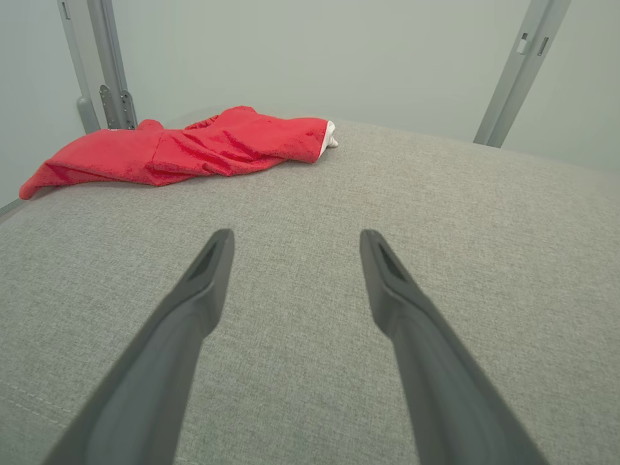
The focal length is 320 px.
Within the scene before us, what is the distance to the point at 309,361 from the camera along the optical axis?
0.19 m

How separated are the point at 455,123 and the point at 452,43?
168 millimetres

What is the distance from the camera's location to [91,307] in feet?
0.63

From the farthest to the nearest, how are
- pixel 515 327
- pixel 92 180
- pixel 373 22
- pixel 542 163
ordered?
pixel 373 22, pixel 542 163, pixel 92 180, pixel 515 327

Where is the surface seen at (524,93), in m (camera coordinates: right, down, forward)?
(0.450, -0.291, 0.673)

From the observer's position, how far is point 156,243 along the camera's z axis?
23.4 centimetres

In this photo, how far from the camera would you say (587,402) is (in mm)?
186

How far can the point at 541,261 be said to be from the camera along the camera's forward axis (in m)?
0.26

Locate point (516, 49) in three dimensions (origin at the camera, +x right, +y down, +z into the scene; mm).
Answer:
(402, -358, 619)

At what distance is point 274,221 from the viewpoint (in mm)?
264

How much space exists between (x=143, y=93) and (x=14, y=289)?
2.526 ft

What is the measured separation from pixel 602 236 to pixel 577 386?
17.5 cm

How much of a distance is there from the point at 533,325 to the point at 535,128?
2.205 feet

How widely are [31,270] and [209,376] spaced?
154 mm

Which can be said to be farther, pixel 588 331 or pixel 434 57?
pixel 434 57

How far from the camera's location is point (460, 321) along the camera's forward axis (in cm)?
21.5

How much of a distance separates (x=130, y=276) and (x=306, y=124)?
0.23 m

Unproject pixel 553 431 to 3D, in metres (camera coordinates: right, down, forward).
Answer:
(0.130, 0.107, 0.174)

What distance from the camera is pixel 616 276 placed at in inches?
10.19

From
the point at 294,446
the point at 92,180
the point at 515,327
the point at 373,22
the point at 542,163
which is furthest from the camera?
the point at 373,22

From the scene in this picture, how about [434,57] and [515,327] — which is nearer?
[515,327]

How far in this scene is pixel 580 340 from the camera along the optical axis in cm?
21.2

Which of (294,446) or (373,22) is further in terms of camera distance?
(373,22)
